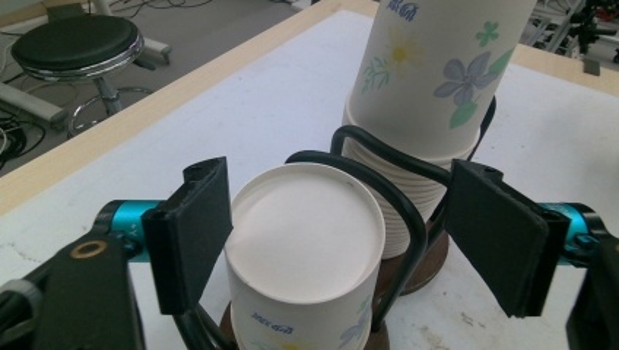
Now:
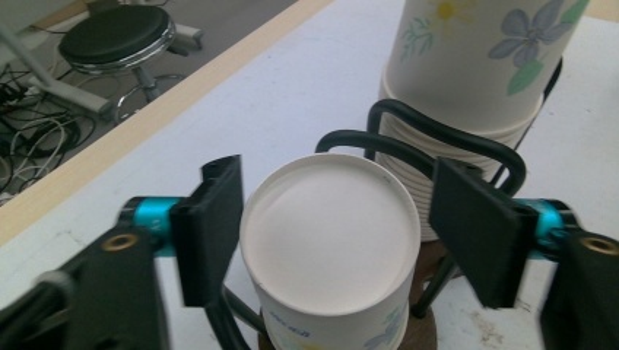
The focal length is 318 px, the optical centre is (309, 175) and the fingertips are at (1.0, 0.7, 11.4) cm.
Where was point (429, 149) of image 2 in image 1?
[385, 171]
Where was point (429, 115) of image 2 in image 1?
[385, 142]
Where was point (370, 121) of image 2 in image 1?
[333, 144]
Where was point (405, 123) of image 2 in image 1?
[364, 147]
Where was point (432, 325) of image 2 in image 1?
[386, 339]
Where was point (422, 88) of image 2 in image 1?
[380, 117]
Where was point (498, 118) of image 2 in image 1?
[442, 148]
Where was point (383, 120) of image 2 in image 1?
[345, 143]
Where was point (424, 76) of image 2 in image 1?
[381, 107]
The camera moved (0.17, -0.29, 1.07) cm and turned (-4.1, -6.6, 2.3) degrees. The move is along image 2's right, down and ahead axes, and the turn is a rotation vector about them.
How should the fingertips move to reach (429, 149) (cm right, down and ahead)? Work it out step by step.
Match in image 1: (385, 171)
Lens distortion: small
With the camera's turn undone = (385, 171) rotated by (4.1, 6.6, -2.3) degrees = (425, 144)
Parallax in y = 144 − 149 = -5 px, too small to triangulate
Depth ≈ 14.2 cm
Right of the camera = (x − centre x) × depth / focal length = (429 − 309) × 14.2 / 318 = 5.4 cm
Down from the camera = (y − centre y) × depth / focal length = (149 − 175) × 14.2 / 318 = -1.2 cm
Offset = (right, down, depth) − fingertips = (5.4, -1.2, 14.2) − (1.0, 0.7, 11.4) = (4.4, -1.9, 2.8) cm
Between the fingers? no
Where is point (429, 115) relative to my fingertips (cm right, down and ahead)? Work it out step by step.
Match in image 1: (385, 142)
Lens distortion: small
With the camera's turn undone = (385, 142) rotated by (4.1, 6.6, -2.3) degrees = (424, 113)
Parallax in x = 424 − 429 = -5 px, too small to triangulate
Depth ≈ 13.0 cm
Right of the camera = (x − centre x) × depth / focal length = (429 − 309) × 13.0 / 318 = 4.9 cm
Down from the camera = (y − centre y) × depth / focal length = (115 − 175) × 13.0 / 318 = -2.5 cm
Offset = (right, down, depth) − fingertips = (4.9, -2.5, 13.0) − (1.0, 0.7, 11.4) = (3.9, -3.2, 1.6) cm
Between the fingers? no
